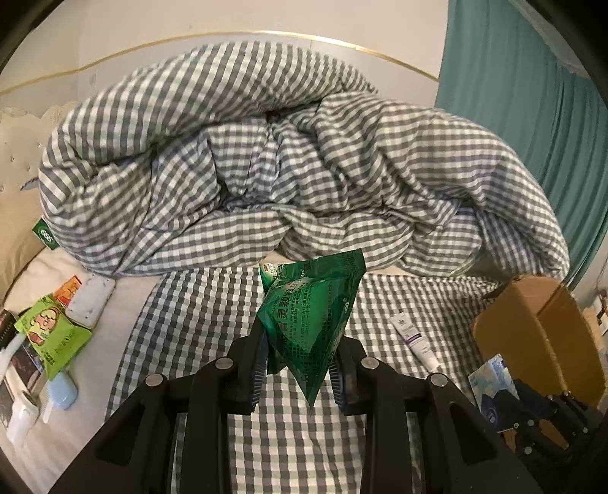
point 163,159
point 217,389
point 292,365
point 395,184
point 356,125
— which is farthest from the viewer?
point 395,184

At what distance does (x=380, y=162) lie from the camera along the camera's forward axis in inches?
11.81

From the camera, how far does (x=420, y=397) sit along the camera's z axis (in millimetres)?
59

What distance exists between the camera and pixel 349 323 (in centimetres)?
33.7

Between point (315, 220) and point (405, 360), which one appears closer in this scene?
point (405, 360)

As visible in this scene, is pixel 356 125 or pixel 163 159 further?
pixel 356 125

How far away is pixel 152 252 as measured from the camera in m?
0.321

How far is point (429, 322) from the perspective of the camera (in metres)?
0.346

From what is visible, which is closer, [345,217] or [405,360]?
[405,360]

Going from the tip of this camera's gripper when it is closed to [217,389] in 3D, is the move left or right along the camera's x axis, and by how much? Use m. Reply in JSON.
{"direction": "left", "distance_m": 0.024}

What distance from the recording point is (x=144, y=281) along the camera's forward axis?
334 mm

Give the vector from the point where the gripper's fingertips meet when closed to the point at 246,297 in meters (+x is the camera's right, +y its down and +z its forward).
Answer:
(-0.075, 0.022, 0.221)

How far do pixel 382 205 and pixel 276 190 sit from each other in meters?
0.185

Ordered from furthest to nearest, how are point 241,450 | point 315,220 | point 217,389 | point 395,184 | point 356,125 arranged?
point 315,220, point 395,184, point 356,125, point 241,450, point 217,389

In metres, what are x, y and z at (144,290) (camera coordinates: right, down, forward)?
(-0.244, 0.049, 0.321)

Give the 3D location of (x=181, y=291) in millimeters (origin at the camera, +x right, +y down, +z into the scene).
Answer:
(-172, 47, 324)

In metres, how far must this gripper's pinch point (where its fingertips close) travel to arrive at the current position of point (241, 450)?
0.182

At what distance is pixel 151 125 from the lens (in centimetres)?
20.1

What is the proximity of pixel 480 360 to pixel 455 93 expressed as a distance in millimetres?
1464

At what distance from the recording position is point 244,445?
0.187 meters

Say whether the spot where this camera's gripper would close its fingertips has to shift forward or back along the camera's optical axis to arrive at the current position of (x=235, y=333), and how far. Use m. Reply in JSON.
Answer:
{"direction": "forward", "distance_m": 0.173}

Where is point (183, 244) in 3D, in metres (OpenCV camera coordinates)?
(-0.177, -0.026, 0.341)

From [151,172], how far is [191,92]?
0.143 metres

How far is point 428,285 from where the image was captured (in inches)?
15.98

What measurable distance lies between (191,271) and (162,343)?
132 millimetres

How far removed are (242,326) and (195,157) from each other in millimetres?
251

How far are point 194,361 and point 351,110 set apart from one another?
43.3cm
